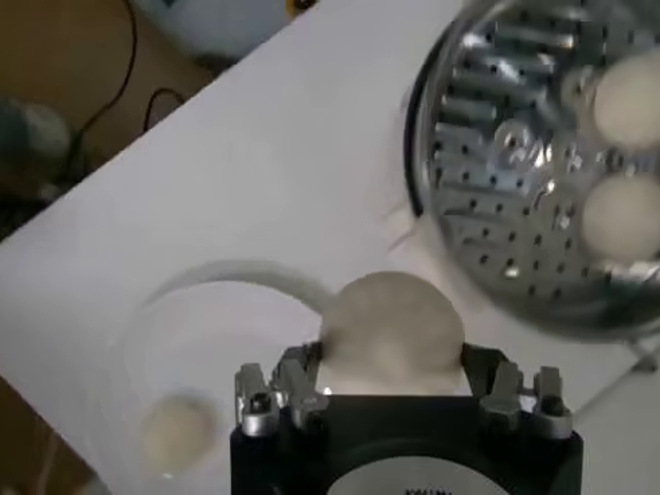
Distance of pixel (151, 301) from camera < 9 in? nope
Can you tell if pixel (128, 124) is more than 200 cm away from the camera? nope
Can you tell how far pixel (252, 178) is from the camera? ~51.4 cm
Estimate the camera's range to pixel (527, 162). ~36.8 cm
